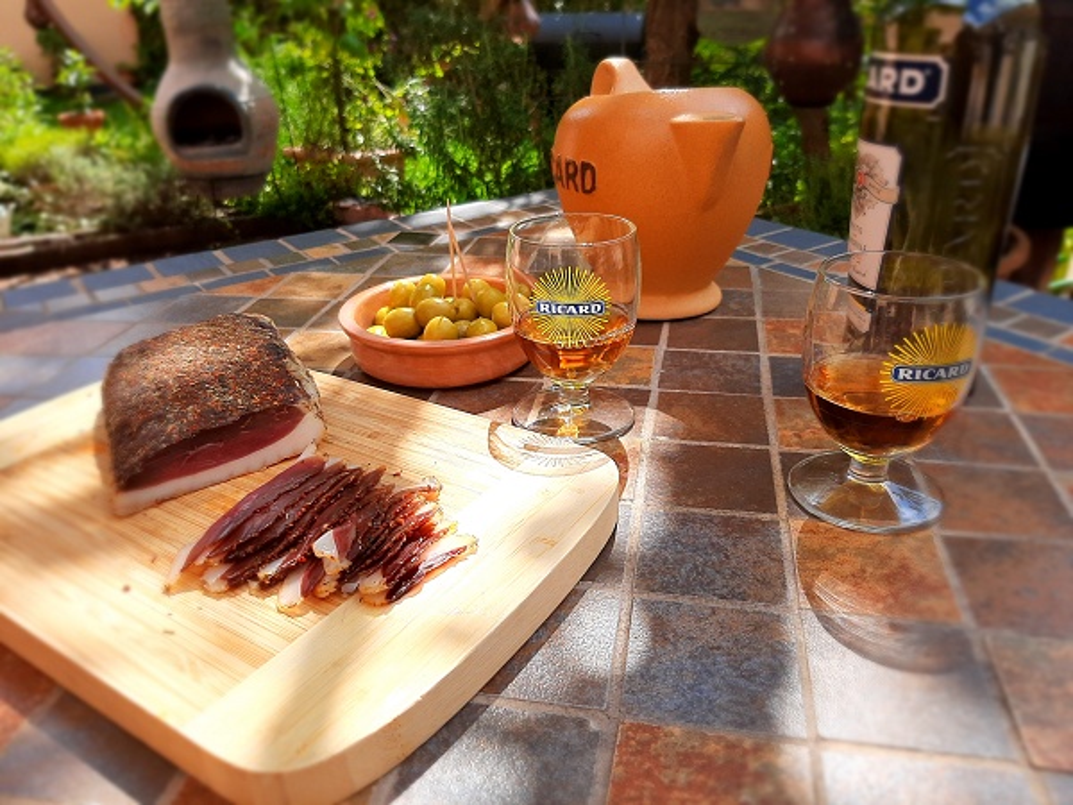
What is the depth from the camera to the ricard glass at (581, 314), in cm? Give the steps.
Edge pixels: (580, 212), (580, 445)
True size across the line of sight ≈ 11.5 cm
Size in the image = 445 − 212 = 233 px
Focal length ≈ 810 px
Distance from the camera = focal length × true size / size in the image = 810 × 11.5 / 233 = 40.0 cm
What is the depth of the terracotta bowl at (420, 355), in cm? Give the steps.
Edge pixels: (343, 303), (521, 367)
True size across the line of sight ≈ 11.5 cm
Size in the image = √((521 − 343)² + (367 − 303)²) = 189 px
Distance from the camera = focal length × true size / size in the image = 810 × 11.5 / 189 = 49.3 cm
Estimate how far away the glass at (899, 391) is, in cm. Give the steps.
Edge pixels: (905, 252), (865, 532)
True size across the line of sight ≈ 11.5 cm
Size in the image = √((905 − 865)² + (532 − 252)²) = 283 px
Distance from the camera = focal length × true size / size in the image = 810 × 11.5 / 283 = 32.9 cm
